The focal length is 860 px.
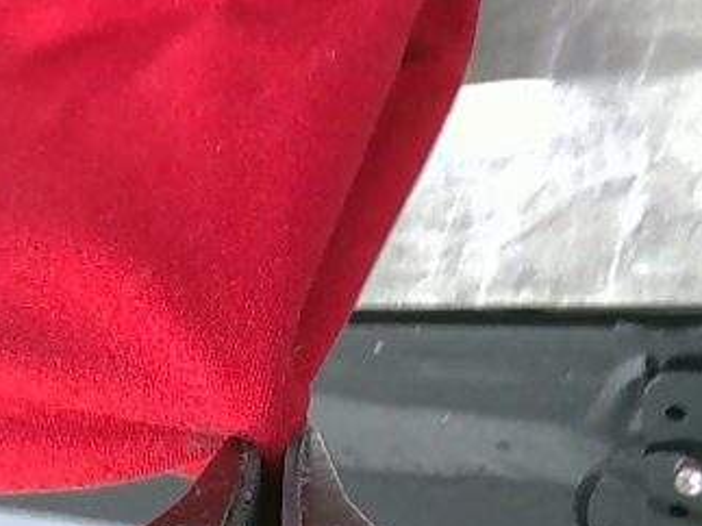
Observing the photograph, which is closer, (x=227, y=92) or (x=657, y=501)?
(x=227, y=92)

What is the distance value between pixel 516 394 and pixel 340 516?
0.209m

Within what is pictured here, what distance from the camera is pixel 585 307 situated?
27.7cm

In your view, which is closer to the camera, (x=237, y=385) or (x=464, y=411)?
(x=237, y=385)

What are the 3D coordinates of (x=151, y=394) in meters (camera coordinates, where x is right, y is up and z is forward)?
(-0.035, -0.023, 0.149)

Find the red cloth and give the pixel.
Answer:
(72, 194)

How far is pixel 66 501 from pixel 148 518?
54 millimetres

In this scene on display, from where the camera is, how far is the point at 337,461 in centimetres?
34.2

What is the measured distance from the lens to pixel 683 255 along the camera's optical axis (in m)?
0.257

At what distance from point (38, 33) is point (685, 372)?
0.229 metres

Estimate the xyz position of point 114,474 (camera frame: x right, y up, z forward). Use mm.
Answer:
(-45, -40, 157)

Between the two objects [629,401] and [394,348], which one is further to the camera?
[394,348]

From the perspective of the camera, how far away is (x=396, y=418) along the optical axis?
1.060 feet

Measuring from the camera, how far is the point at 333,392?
0.329 meters

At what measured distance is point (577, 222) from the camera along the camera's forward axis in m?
0.265

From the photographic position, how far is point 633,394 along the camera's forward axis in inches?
11.10

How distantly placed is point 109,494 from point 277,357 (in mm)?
301

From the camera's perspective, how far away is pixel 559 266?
10.77 inches
